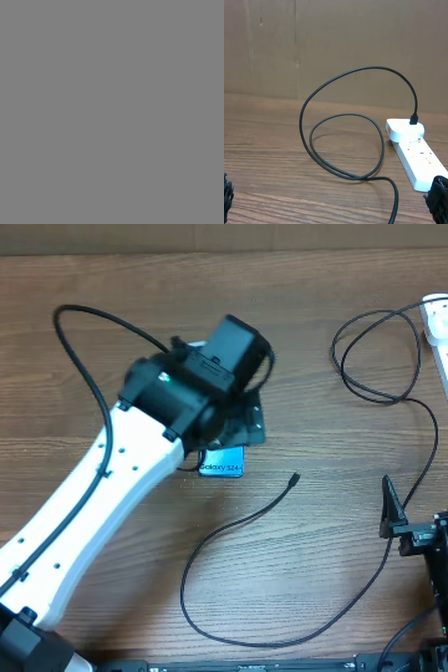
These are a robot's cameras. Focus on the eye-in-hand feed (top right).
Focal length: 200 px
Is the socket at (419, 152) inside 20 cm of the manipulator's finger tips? nope
